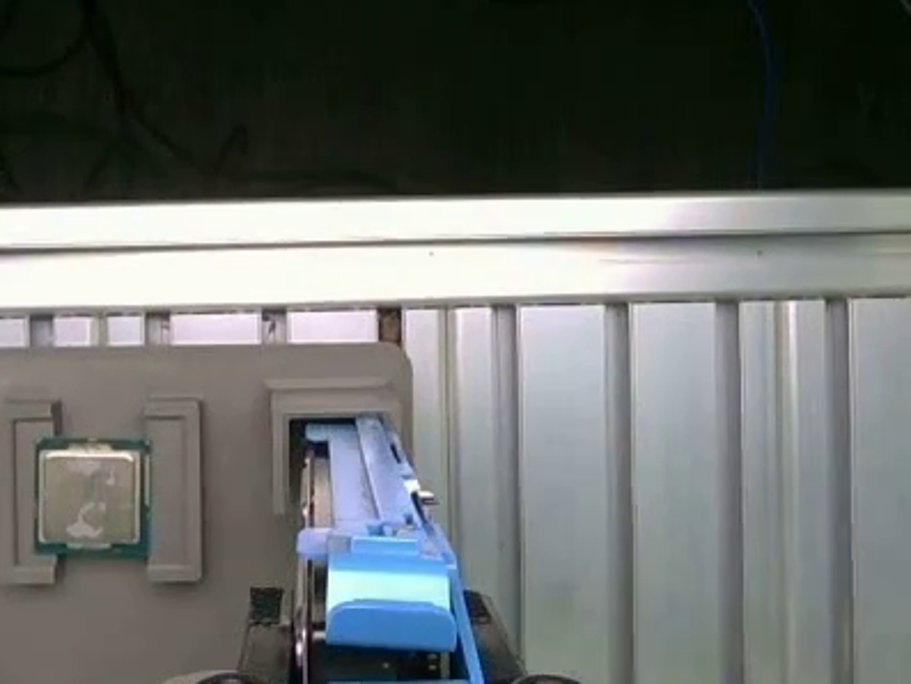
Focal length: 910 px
Please check if the square silver processor chip's width goes beyond 2 centimeters. Yes.
